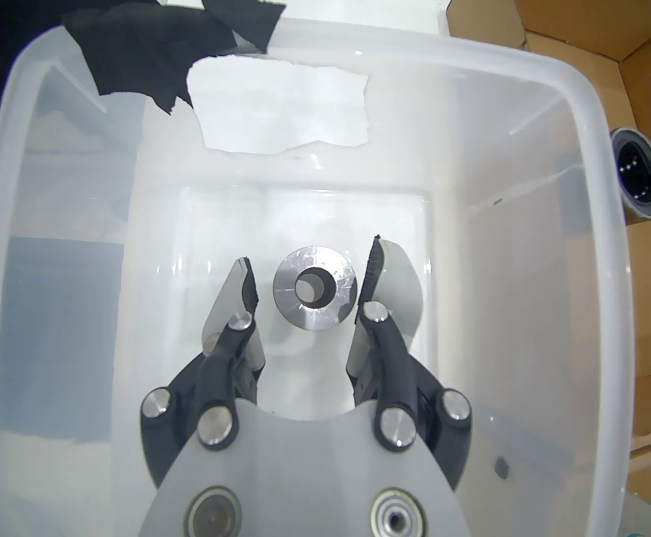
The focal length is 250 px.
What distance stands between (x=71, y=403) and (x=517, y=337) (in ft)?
0.840

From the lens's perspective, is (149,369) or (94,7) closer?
(94,7)

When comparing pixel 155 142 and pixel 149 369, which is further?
pixel 149 369

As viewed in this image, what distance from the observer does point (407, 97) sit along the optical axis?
0.299ft

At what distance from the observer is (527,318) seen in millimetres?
102

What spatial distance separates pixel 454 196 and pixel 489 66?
8.9 centimetres

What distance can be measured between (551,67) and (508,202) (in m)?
0.055

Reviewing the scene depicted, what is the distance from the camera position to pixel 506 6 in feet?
0.412

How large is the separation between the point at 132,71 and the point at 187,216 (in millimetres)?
90

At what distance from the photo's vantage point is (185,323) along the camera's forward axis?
0.151 metres

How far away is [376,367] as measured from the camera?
74 mm

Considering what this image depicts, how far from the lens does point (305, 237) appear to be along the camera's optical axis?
163 mm

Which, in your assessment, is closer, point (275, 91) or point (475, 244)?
point (275, 91)

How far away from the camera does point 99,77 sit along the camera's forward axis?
81 mm

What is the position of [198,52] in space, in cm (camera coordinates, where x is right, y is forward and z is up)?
(-3.8, 7.5, 6.6)

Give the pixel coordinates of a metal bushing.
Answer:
(291, 299)

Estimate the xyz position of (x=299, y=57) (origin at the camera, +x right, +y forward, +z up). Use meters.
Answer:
(-0.006, 0.076, 0.064)

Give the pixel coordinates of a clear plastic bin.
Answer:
[574,151]

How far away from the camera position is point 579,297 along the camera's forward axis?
0.258 ft
